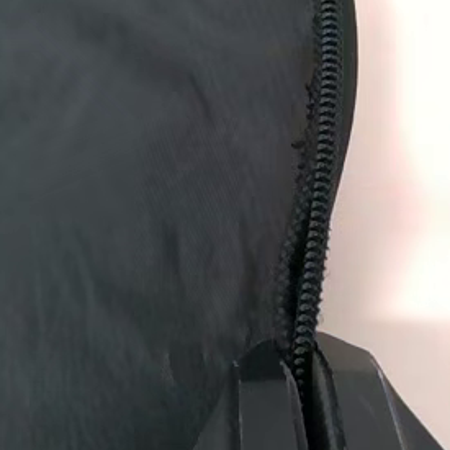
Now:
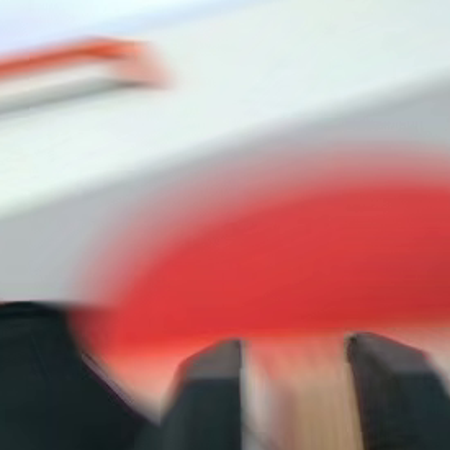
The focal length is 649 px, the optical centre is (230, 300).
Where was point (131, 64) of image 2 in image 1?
out of view
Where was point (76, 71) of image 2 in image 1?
out of view
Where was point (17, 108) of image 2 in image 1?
out of view
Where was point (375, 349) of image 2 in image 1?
on the gripper
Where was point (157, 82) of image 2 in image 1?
out of view
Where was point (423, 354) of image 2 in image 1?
on the gripper
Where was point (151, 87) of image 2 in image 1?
out of view
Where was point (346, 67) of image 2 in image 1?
out of view
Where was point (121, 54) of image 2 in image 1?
out of view
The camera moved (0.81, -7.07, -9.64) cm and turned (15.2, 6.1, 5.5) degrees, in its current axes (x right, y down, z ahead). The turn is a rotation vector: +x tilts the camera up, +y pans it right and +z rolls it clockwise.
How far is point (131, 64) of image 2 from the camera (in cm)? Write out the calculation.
Same point in image 1: out of view, so can't triangulate
Depth ≈ 48.2 cm
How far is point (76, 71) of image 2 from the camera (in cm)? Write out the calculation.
Same point in image 1: out of view, so can't triangulate
Depth ≈ 48.1 cm
